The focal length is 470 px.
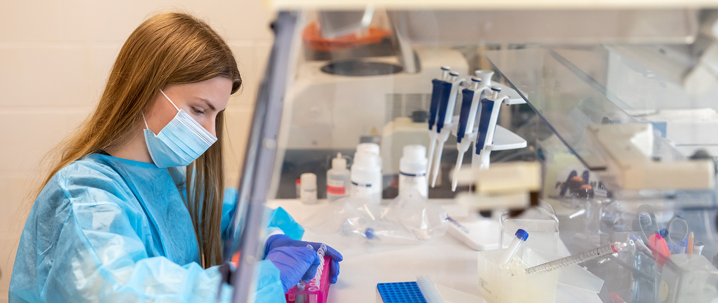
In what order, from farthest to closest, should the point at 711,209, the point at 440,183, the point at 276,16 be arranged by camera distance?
the point at 440,183
the point at 711,209
the point at 276,16

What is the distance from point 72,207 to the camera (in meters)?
0.77

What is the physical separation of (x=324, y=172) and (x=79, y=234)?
0.90 m

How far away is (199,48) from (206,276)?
463 millimetres

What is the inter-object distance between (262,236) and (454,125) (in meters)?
0.84

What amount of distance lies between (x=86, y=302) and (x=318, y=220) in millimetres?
681

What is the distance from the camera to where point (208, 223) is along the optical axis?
3.88ft

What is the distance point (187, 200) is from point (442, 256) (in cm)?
65

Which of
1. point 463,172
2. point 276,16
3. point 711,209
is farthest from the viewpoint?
point 463,172

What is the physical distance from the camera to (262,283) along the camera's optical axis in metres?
0.76

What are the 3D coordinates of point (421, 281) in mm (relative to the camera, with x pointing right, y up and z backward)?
(122, -254, -919)

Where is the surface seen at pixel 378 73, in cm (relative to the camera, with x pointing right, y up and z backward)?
(6, 24, -148)

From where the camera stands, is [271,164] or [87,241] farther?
[87,241]

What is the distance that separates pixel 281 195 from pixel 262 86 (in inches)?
43.1

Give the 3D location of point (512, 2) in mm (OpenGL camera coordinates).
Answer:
(145, 141, -442)

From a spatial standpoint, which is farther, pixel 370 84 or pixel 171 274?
pixel 370 84

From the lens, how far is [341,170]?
1.49 m

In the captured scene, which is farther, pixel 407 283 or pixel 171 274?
pixel 407 283

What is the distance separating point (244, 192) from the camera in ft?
1.86

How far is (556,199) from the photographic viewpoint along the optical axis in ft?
3.91

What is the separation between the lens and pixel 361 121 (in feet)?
5.14

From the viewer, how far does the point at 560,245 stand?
117 cm

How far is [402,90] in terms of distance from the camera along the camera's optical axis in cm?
152
